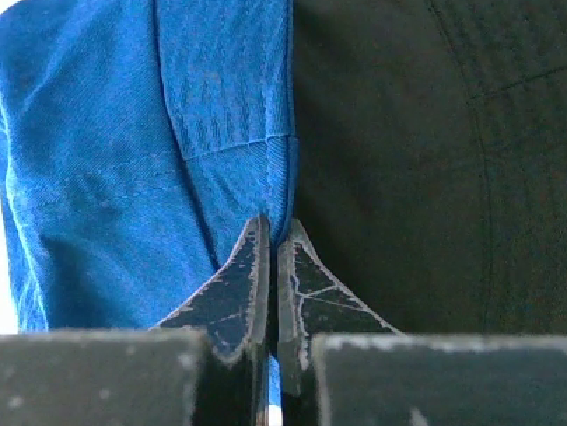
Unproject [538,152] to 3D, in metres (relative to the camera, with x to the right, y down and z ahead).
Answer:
(0.078, -0.019, 0.165)

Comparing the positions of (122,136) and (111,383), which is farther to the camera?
(122,136)

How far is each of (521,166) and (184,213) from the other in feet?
0.333

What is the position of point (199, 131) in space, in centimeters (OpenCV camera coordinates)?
(-2.2, -2.2, 14.4)

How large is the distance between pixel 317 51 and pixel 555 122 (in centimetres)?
7.6

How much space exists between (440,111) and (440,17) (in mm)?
31

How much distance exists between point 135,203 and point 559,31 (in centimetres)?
13.8

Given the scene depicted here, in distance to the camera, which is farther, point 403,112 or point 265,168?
point 403,112

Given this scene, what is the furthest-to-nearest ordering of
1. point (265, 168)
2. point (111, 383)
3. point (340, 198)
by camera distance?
point (340, 198)
point (265, 168)
point (111, 383)

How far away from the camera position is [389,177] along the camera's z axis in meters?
0.165

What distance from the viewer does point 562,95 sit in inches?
6.47

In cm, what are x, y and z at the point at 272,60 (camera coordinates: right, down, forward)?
(-0.3, -3.8, 13.4)

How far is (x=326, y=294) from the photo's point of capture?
0.303 feet

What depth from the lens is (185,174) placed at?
0.485 ft

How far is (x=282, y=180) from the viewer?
0.134 meters

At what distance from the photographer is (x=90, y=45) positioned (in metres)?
0.159

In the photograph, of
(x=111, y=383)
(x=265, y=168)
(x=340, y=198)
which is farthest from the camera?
(x=340, y=198)

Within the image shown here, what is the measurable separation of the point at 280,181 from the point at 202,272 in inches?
1.45

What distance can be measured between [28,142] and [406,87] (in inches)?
4.52

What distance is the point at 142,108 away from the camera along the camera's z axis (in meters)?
0.149

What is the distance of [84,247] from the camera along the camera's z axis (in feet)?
0.534

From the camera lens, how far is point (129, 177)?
15.1 cm

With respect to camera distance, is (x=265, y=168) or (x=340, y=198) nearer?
(x=265, y=168)
